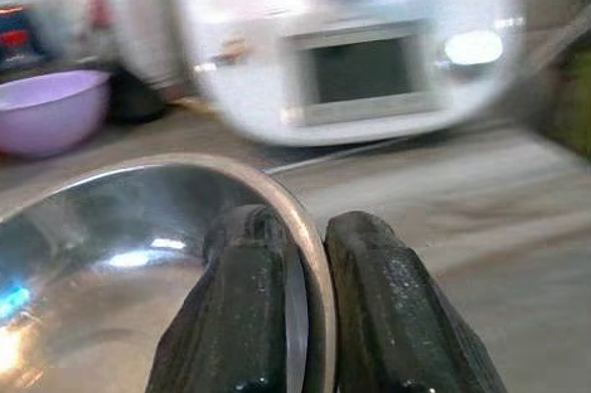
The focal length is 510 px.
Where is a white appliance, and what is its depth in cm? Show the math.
Position in the image: (303, 63)
Edges: (183, 35), (521, 35)
Size in pixels = 521 - 183 = 338 px
Real size ≈ 27.8 cm
Distance from the camera = focal length * real size / size in pixels = 510 * 27.8 / 338 = 41.9 cm
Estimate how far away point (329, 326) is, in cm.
7.8
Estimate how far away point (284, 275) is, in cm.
7.7
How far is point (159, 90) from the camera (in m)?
0.577
